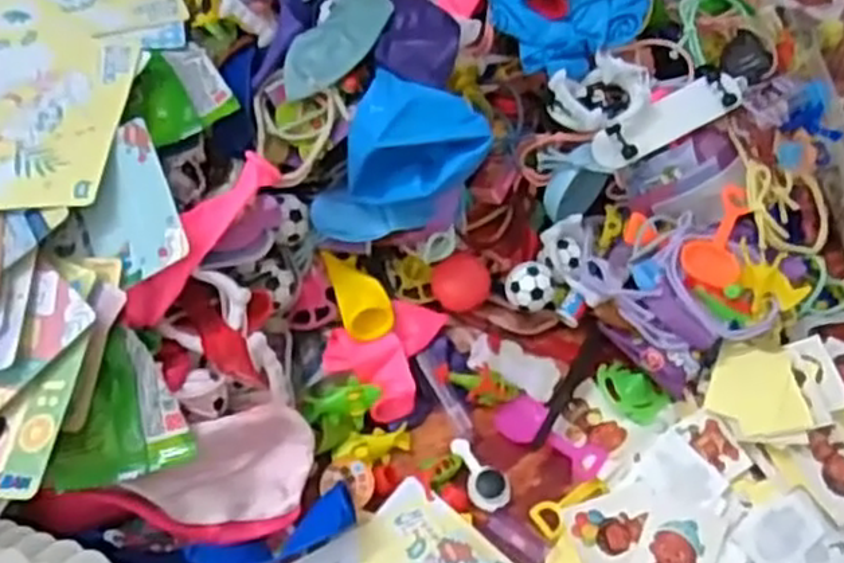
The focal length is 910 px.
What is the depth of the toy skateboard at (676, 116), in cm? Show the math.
Opposite edges: (593, 159), (741, 81)
Real size ≈ 7.7 cm
Apparent size = √((741 - 593)² + (159 - 81)²) = 167 px
Distance from the camera = focal length × real size / apparent size = 910 × 7.7 / 167 = 42.0 cm
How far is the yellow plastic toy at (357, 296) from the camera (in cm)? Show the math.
Opposite edges: (330, 253), (359, 341)
Real size ≈ 4.1 cm
Apparent size = √((359 - 330)² + (341 - 253)²) = 93 px
Distance from the camera = focal length × real size / apparent size = 910 × 4.1 / 93 = 40.1 cm
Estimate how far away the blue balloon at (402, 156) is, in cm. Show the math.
Opposite edges: (437, 88), (364, 244)
Real size ≈ 7.2 cm
Apparent size = √((437 - 364)² + (244 - 88)²) = 172 px
Distance from the camera = focal length × real size / apparent size = 910 × 7.2 / 172 = 38.1 cm
